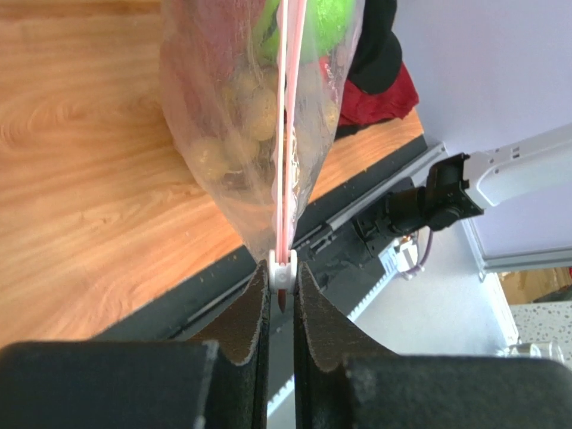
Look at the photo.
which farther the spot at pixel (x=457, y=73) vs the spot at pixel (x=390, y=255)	The spot at pixel (x=457, y=73).
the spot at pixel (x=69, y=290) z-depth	0.30 metres.
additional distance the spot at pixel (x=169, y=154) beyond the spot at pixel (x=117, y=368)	0.35 metres.
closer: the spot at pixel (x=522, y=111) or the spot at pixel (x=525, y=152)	The spot at pixel (x=525, y=152).
